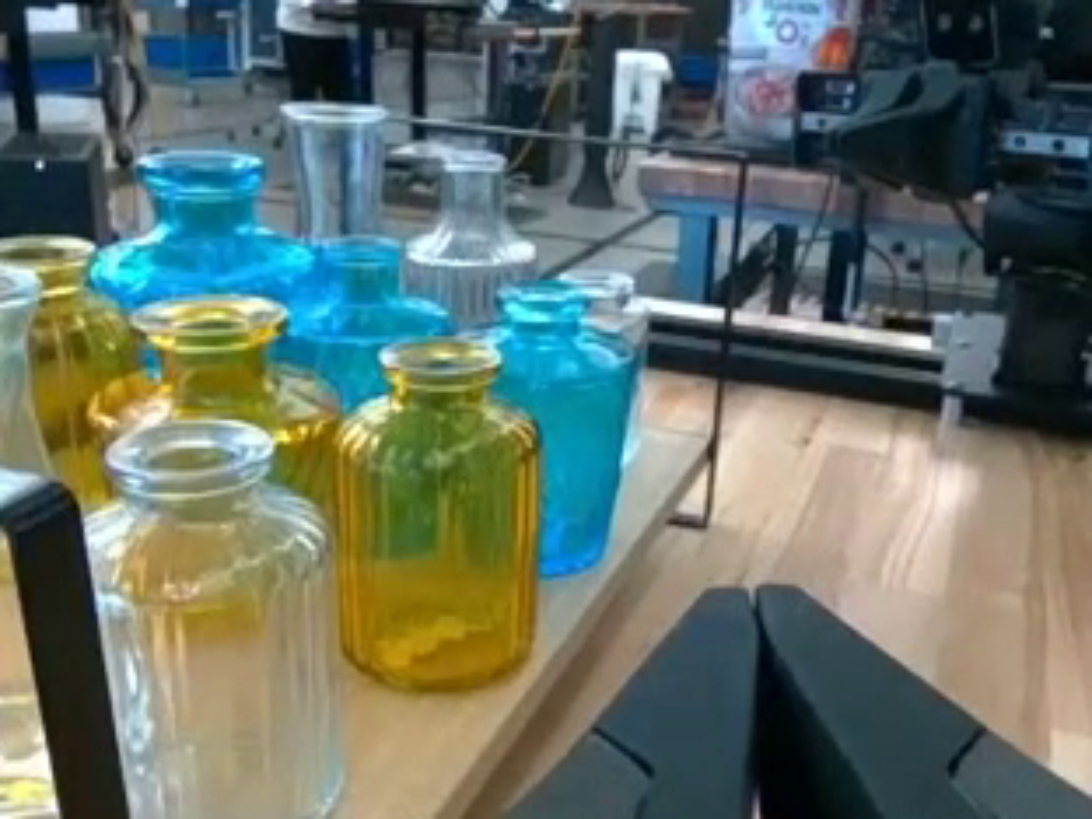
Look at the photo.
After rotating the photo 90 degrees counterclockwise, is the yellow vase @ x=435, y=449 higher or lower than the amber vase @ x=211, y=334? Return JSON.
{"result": "higher"}
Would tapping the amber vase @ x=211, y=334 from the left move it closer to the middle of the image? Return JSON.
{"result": "yes"}
